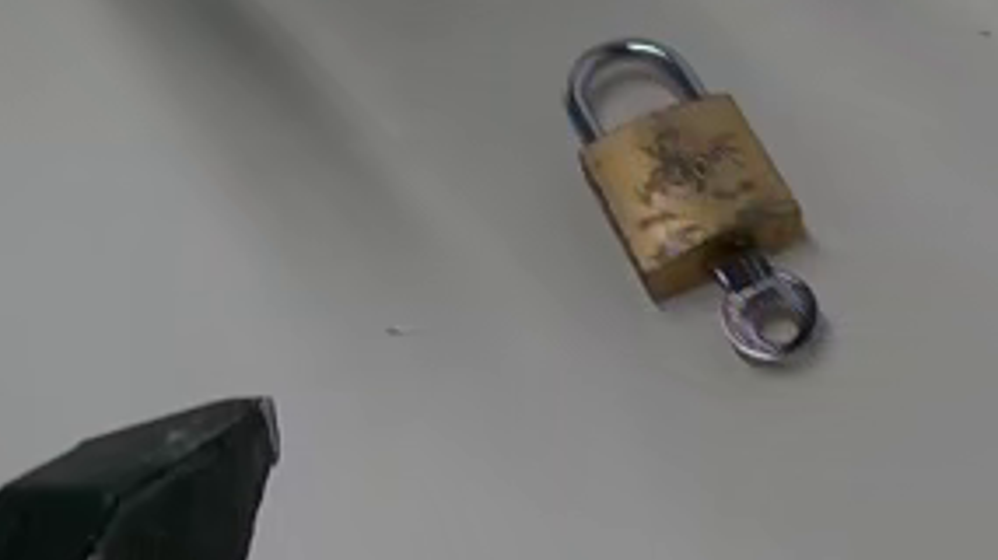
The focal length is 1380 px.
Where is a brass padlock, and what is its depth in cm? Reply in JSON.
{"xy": [681, 173], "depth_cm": 18.3}
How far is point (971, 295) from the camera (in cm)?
18.1
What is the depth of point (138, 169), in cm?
20.2
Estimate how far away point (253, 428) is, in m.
0.10
